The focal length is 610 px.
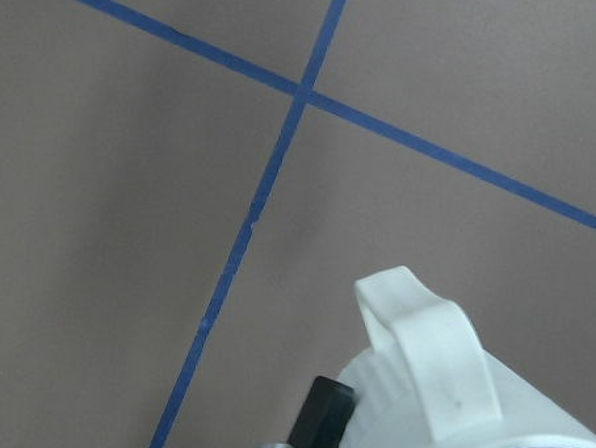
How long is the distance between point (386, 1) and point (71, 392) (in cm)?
36.6

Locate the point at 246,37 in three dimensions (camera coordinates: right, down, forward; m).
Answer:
(-0.037, -0.132, 0.443)

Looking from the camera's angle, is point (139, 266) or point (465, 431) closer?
point (465, 431)

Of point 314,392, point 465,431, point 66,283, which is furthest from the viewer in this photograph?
point 66,283

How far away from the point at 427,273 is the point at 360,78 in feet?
0.51

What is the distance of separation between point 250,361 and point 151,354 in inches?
2.87

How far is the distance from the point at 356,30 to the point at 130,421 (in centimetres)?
33.2

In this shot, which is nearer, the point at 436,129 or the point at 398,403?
the point at 398,403

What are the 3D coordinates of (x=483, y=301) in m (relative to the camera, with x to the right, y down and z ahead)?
(0.146, 0.061, 0.473)

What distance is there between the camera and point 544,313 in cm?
47.8

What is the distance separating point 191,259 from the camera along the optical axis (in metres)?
0.45

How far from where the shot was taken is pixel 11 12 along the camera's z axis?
42.8cm

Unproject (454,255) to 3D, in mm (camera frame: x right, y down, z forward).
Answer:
(121, 24, 468)

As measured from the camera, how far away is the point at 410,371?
173 millimetres

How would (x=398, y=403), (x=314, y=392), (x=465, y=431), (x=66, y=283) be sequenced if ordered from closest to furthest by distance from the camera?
(x=465, y=431)
(x=398, y=403)
(x=314, y=392)
(x=66, y=283)

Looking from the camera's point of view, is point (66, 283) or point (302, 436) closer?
point (302, 436)

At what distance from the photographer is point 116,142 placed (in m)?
0.44

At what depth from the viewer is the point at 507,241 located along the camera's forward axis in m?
0.47

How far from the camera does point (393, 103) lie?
0.46 metres

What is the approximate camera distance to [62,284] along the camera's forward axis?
44.3 centimetres

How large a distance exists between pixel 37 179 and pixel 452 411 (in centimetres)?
36.1

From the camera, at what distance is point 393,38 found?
0.45 m

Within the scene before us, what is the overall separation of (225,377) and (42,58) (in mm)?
260
